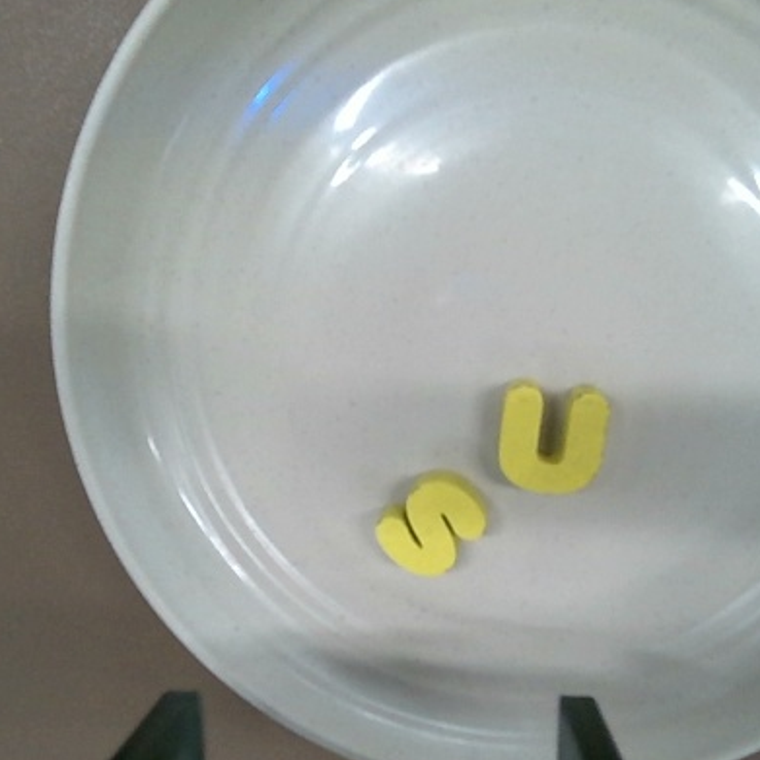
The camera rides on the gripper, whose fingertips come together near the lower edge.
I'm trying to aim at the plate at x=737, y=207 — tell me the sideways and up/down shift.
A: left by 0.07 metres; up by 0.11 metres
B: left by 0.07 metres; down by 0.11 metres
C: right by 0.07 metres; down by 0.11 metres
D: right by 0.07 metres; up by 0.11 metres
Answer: D: right by 0.07 metres; up by 0.11 metres
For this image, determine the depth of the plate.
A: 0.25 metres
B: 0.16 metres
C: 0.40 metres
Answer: B: 0.16 metres
